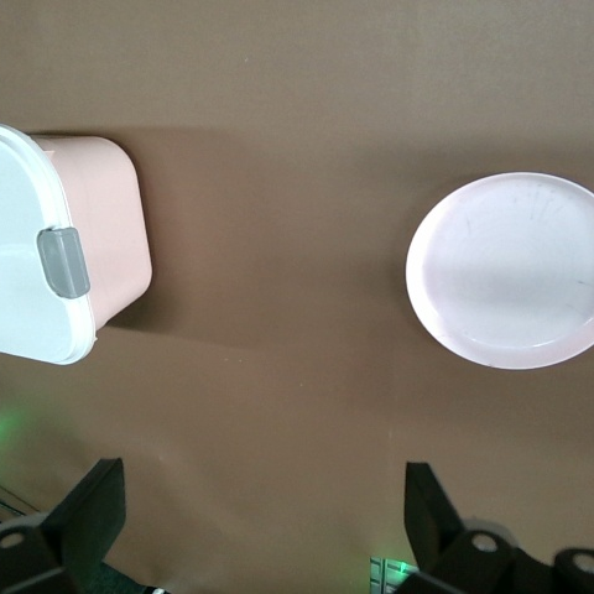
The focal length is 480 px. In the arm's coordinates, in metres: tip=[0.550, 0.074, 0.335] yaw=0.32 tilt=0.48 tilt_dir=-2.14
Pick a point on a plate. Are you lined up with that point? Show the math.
Plate: at (519, 265)
Spot straight below the gripper: (418, 232)
Gap right in the image ≈ 0.091 m
Gap up in the image ≈ -0.025 m
Image right, in the arm's axes = (cos(yaw), sin(yaw)) = (cos(0.32), sin(0.32)) = (0.949, 0.315)
Image up, in the arm's axes = (-sin(yaw), cos(yaw)) = (-0.315, 0.949)
Move = gap right × image right + gap up × image up = 0.091 × (0.949, 0.315) + (-0.025) × (-0.315, 0.949) = (0.094, 0.005) m
Goal = tip + move = (0.550, 0.074) + (0.094, 0.005) = (0.644, 0.079) m
Length of the move = √(0.094² + 0.005²) = 0.094 m
Lined up (within 0.02 m)? 0.094 ≥ 0.02, so no
